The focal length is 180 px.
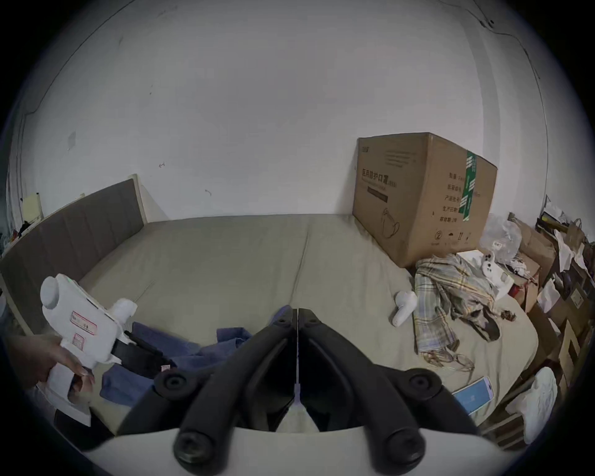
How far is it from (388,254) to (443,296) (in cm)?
31.9

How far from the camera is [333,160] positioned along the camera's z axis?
0.97 metres

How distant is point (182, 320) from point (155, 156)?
3.607 feet

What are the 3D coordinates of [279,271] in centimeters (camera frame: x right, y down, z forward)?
(-6.0, 11.1, 57.2)

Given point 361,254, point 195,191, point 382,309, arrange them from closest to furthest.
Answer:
point 382,309, point 361,254, point 195,191

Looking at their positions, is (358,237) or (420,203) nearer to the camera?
(420,203)

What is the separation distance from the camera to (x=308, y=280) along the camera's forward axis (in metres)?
0.53

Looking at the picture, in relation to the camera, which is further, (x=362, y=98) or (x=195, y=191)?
(x=195, y=191)

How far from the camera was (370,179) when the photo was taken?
832 mm

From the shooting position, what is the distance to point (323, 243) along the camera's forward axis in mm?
755

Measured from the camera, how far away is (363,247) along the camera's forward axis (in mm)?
721

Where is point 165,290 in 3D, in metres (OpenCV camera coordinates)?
(-0.428, 0.170, 0.449)

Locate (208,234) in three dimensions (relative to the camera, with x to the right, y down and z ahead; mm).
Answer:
(-452, -18, 819)

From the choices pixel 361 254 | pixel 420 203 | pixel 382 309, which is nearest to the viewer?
pixel 382 309

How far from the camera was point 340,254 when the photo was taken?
67.1 centimetres

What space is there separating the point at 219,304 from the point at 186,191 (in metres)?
0.89

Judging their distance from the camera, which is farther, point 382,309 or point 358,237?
point 358,237

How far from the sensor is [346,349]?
0.216 feet

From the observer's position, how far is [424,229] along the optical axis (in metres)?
0.52

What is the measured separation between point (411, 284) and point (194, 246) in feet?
2.89

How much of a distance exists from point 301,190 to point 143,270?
0.93m

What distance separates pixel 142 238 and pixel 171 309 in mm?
712

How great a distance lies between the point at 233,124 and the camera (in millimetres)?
828
